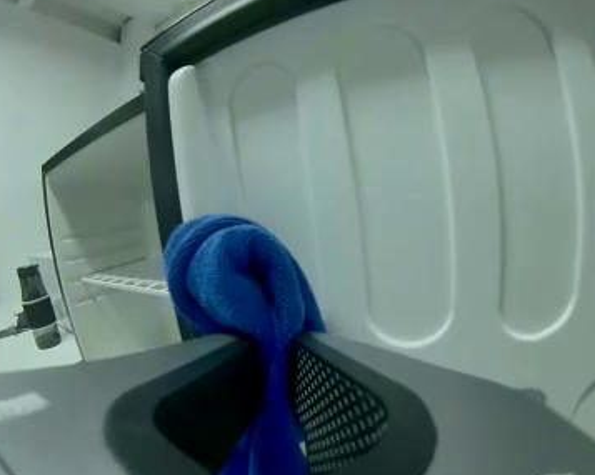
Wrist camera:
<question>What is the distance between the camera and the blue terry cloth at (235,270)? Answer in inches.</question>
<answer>around 3.9 in</answer>
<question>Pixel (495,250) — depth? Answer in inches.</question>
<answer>around 3.6 in</answer>
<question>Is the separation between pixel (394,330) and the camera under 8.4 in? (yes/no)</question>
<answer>yes</answer>
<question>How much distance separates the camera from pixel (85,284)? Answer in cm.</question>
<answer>around 38.9 cm</answer>
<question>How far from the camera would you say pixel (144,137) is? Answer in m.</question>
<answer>around 0.251 m</answer>
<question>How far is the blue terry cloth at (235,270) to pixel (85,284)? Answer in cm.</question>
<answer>around 48.2 cm</answer>
